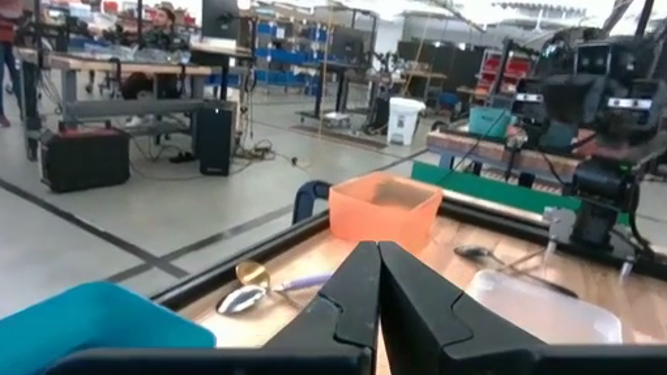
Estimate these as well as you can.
wrist image vertical delta from the gripper axis to the lilac handle (centimetres; use signs: + is down) ... 20.9
lens-to-lilac handle distance (centimetres) ... 47.9
the lilac handle horizontal side vs hand ... left
